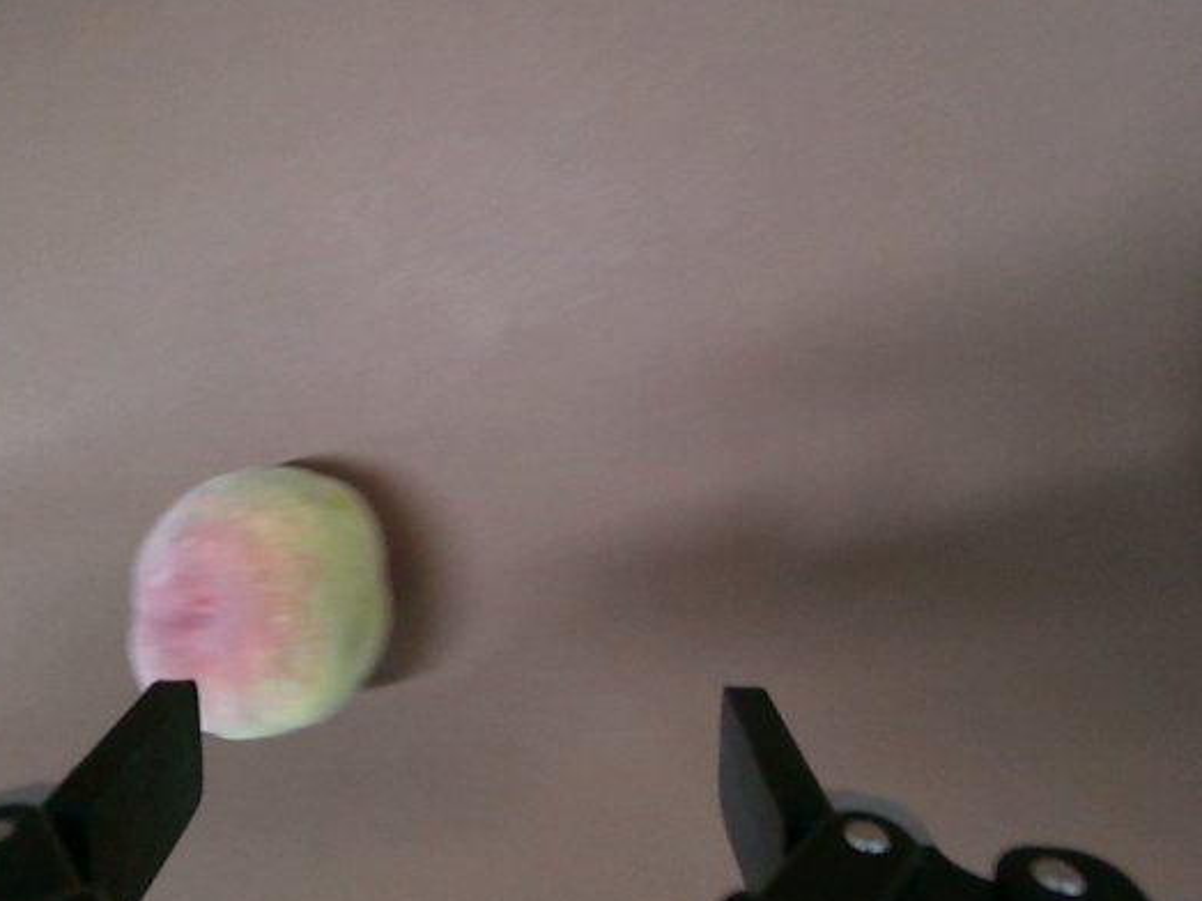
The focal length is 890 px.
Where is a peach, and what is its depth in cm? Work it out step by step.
Location: (263, 598)
Edges: (259, 467), (259, 736)
Span in the image = 736 - 467 = 269 px
Physical span: about 7.6 cm
Depth = focal length * physical span / span in the image = 890 * 7.6 / 269 = 25.1 cm
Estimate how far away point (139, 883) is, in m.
0.126
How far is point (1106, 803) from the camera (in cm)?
24.4
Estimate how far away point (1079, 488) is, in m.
0.238
